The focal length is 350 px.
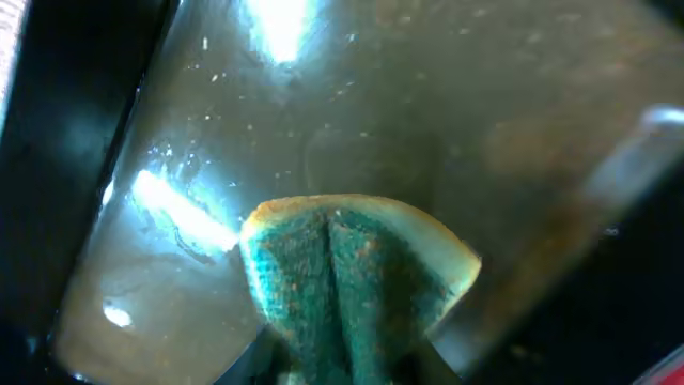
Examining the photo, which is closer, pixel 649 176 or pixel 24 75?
pixel 24 75

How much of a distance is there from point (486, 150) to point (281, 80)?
2.94 inches

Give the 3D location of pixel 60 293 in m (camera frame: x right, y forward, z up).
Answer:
(-0.127, 0.154, -0.045)

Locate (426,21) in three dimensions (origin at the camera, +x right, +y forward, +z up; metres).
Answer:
(0.026, 0.109, 0.054)

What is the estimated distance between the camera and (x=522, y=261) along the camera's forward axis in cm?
13.3

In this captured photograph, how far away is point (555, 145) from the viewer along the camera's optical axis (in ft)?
0.39

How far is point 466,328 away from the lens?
0.14m

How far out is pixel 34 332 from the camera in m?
0.16

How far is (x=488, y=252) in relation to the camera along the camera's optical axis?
0.13 meters

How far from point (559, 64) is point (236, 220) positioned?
4.94 inches

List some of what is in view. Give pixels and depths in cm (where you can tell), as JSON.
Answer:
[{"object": "green-and-yellow sponge", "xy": [358, 267]}, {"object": "black glossy pan", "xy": [449, 118], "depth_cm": 11.8}]

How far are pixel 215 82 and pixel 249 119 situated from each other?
0.055 ft

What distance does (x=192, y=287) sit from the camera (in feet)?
0.49

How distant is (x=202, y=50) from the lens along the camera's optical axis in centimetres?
11.7

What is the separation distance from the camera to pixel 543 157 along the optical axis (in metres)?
0.12

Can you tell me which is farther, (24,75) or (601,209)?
(601,209)

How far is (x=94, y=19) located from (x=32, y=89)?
24 mm

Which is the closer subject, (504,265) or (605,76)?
(605,76)
